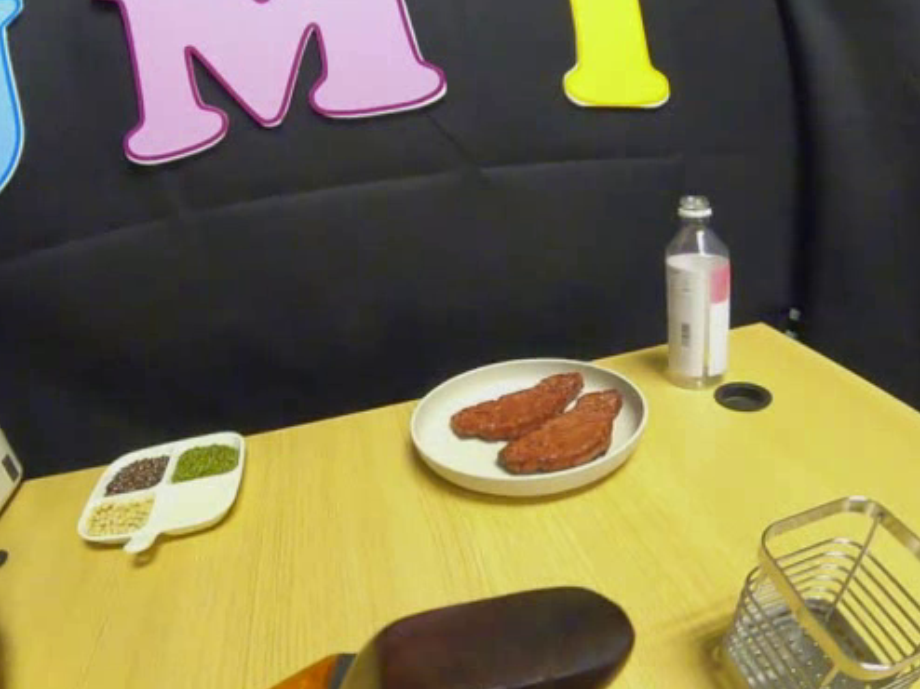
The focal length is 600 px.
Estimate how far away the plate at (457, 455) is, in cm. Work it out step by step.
Physical size ≈ 21.4 cm
Edges: (410, 427), (643, 427)
Size in pixels = 643 − 410 = 233 px
Distance = focal length × physical size / size in pixels = 600 × 21.4 / 233 = 55.1 cm
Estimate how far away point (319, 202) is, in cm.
63.0
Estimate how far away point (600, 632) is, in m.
0.069
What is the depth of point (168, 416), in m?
0.699
